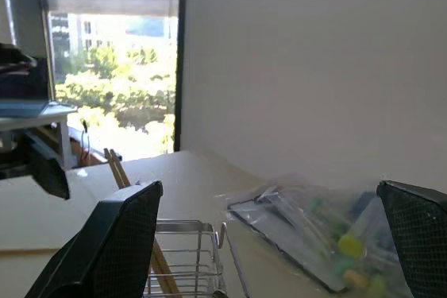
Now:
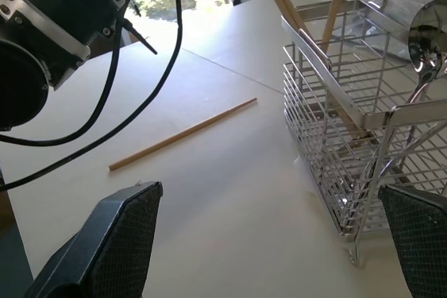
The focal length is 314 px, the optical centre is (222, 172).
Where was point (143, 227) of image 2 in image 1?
on the gripper
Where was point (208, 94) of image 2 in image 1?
hidden
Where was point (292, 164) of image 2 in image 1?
out of view
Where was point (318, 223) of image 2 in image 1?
out of view
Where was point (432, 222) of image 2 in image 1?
on the gripper
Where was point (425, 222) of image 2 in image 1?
on the gripper
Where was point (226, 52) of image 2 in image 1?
hidden
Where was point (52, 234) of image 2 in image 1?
out of view
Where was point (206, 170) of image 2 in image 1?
out of view
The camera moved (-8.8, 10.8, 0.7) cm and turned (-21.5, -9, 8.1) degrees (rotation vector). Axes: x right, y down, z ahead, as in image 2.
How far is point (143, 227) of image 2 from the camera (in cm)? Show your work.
Match in image 1: it moves with the camera, so can't triangulate
Estimated depth: about 8.4 cm
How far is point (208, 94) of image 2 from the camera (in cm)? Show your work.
Match in image 1: hidden, so can't triangulate
Estimated depth: about 51.1 cm
